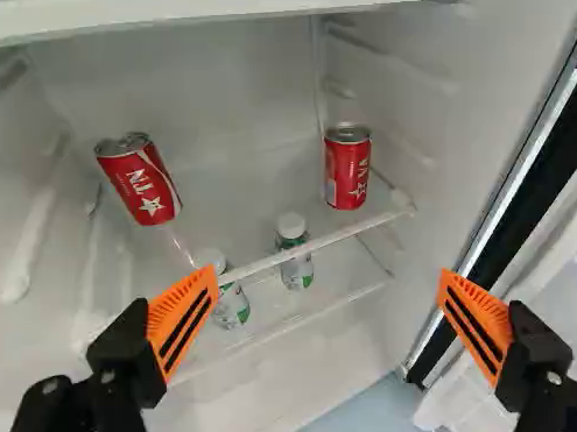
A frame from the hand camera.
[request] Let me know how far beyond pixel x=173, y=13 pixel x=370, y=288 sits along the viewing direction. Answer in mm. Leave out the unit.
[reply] 307
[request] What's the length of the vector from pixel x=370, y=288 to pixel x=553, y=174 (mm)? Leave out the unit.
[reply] 332
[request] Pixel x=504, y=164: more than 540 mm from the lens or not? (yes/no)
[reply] No
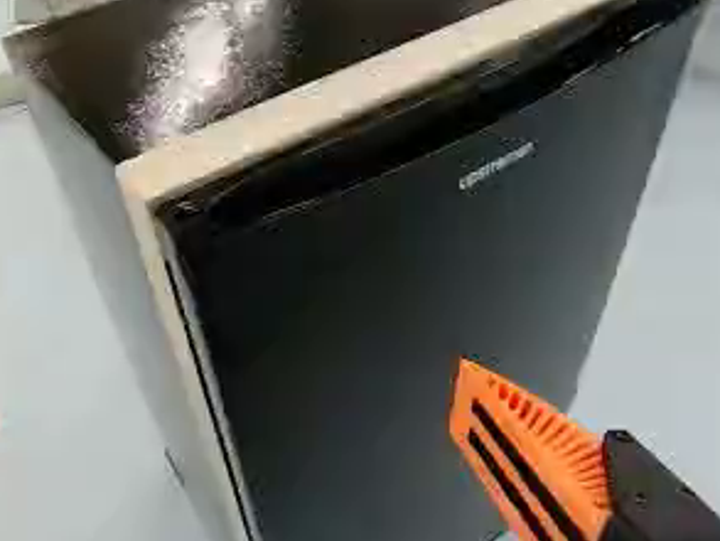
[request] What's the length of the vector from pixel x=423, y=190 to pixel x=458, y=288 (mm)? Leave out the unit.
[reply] 123
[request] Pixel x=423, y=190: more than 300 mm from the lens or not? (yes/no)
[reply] Yes
